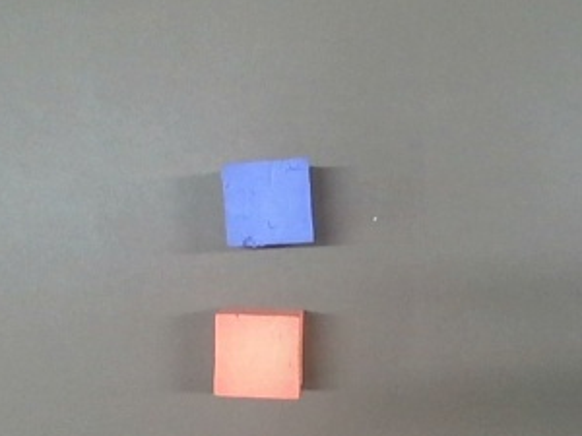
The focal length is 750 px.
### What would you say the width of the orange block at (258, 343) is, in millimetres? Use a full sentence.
The orange block at (258, 343) is roughly 61 mm across.

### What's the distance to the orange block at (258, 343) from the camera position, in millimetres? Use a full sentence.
The camera depth at the orange block at (258, 343) is 541 mm.

